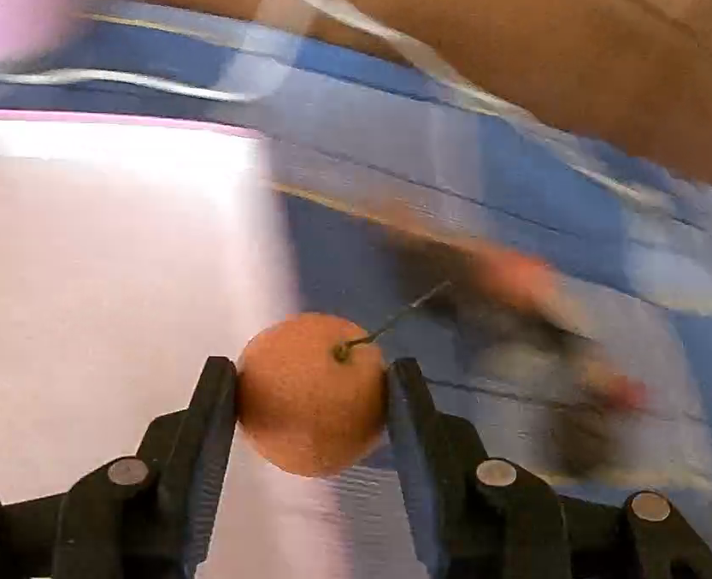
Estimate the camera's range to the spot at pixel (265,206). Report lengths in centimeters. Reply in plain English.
Measured from the camera, the spot at pixel (265,206) is 28.4 cm away.
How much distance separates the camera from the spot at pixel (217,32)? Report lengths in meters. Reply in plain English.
From where the picture was taken, the spot at pixel (217,32) is about 0.382 m away.
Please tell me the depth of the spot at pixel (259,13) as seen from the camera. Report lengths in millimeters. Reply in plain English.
The camera is separated from the spot at pixel (259,13) by 424 mm.
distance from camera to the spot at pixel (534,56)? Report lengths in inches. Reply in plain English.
The spot at pixel (534,56) is at a depth of 18.0 in.
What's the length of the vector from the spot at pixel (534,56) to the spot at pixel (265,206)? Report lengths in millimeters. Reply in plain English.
The spot at pixel (265,206) lies at a distance from the spot at pixel (534,56) of about 337 mm.
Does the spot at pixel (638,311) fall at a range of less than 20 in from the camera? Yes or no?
yes
